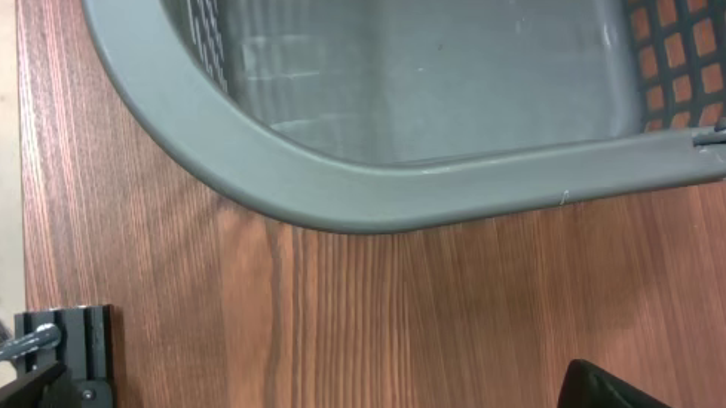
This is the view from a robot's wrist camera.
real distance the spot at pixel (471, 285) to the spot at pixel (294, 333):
6 inches.
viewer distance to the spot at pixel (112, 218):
14 inches.
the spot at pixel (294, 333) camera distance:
15 inches.
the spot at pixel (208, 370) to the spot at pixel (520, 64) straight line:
14 inches.
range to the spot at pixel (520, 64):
17 inches.
